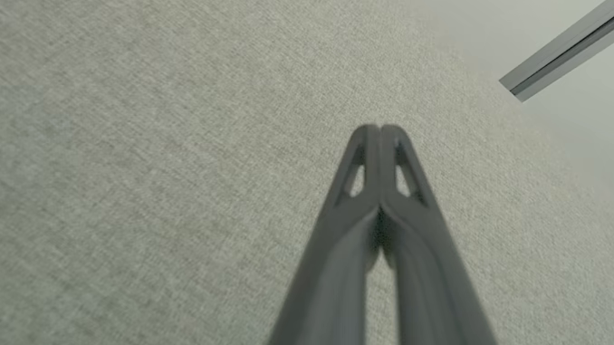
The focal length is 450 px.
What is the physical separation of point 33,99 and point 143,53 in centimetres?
4.7

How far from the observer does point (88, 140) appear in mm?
171

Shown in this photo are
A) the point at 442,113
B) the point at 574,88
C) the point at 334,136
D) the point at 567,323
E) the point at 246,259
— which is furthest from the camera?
the point at 574,88

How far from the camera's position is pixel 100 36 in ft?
0.63

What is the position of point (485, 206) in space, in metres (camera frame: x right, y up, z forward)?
(0.112, -0.022, 0.269)

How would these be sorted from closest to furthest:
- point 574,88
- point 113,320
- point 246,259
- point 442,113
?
point 113,320 < point 246,259 < point 442,113 < point 574,88

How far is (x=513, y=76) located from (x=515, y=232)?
0.52 metres

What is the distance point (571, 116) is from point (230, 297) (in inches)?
29.23

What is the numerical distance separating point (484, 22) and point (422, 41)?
384 mm

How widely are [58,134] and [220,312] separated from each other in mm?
83

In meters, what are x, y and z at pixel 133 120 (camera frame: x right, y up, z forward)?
(-0.065, 0.020, 0.182)

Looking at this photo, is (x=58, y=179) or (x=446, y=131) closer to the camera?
(x=58, y=179)

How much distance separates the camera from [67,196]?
160 mm

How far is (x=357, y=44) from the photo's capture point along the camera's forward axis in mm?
286

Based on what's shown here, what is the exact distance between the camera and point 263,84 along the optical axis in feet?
0.73

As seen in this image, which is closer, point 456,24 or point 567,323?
point 567,323

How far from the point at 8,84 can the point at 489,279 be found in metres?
0.23

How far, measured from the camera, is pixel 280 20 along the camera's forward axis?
25.6 cm

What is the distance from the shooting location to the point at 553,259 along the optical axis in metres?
0.28

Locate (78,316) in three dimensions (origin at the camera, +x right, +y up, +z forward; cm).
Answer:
(-6.6, -4.1, 14.8)

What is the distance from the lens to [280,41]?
246 millimetres

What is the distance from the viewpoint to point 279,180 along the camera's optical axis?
202 mm

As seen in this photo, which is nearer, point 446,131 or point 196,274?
point 196,274
